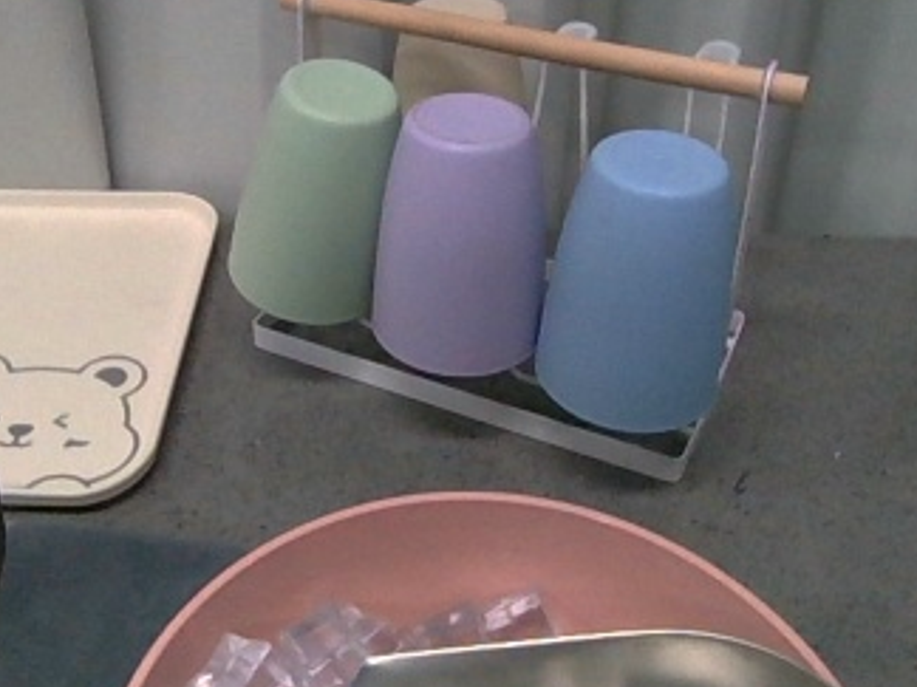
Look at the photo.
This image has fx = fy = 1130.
What forward distance along the tool axis separates the fingertips from the pink bowl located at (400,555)?
A: 18.8 cm B: 12.9 cm
Answer: A
Up or down in the image to point at the pink bowl?
A: down B: up
Answer: A
